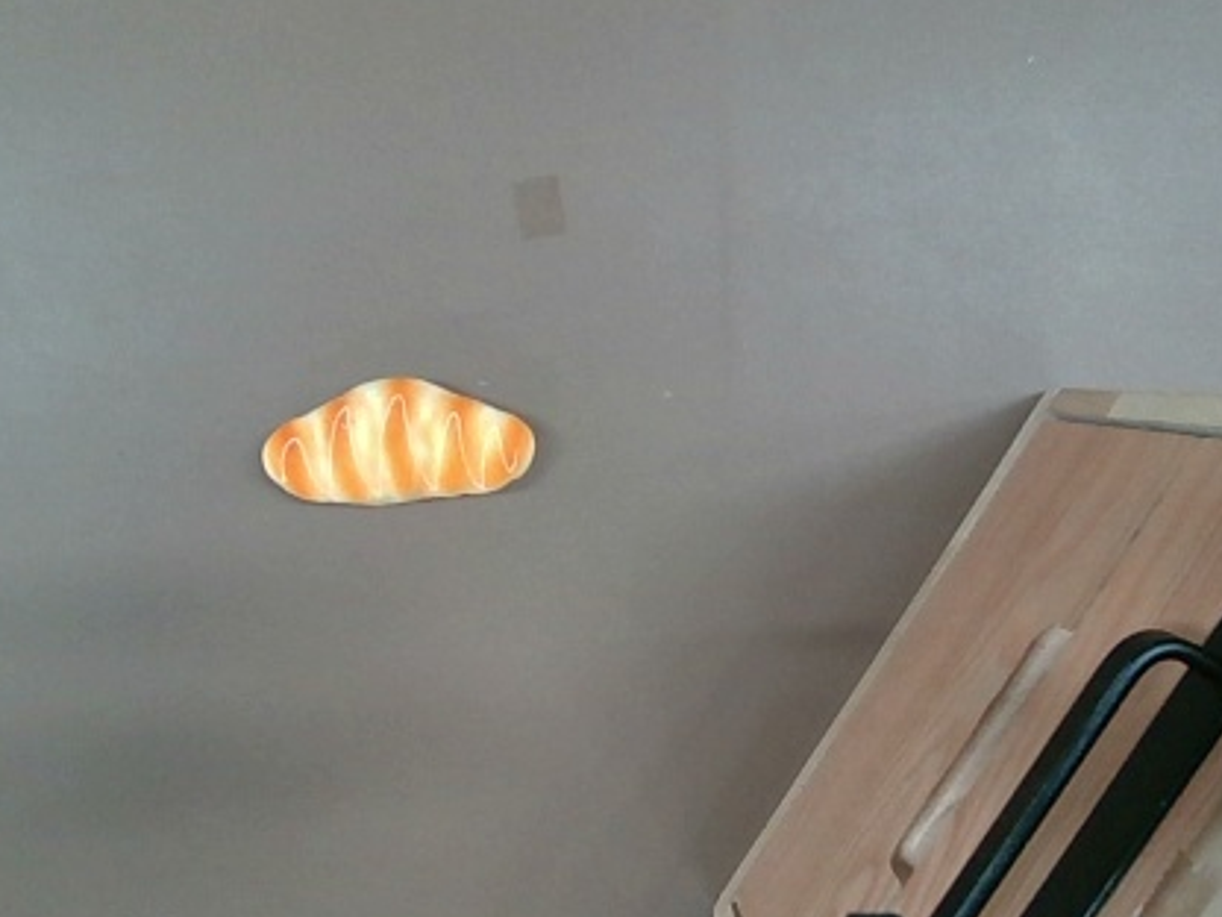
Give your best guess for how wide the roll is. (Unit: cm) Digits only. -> 6.4
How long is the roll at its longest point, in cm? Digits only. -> 13.4
